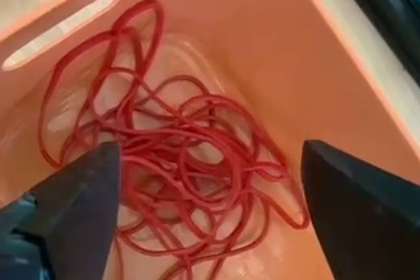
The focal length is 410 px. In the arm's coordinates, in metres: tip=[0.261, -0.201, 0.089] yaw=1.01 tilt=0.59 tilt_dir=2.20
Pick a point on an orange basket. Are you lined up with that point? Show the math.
Orange basket: pixel (298, 5)
Going straight down, the gripper lands at: (147, 164)
Error right in the image ≈ 0.041 m
Error up in the image ≈ 0.055 m
Image right, in the arm's axes = (cos(yaw), sin(yaw)) = (cos(1.01), sin(1.01)) = (0.532, 0.847)
Image up, in the arm's axes = (-sin(yaw), cos(yaw)) = (-0.847, 0.532)
Move = error right * image right + error up * image up = 0.041 * (0.532, 0.847) + 0.055 * (-0.847, 0.532) = (-0.025, 0.064) m
New position = tip + move = (0.261, -0.201) + (-0.025, 0.064) = (0.236, -0.137) m
Length of the move = sqrt((-0.025)^2 + 0.064^2) = 0.069 m
Lined up (within 0.02 m)? 0.069 >= 0.02, so no
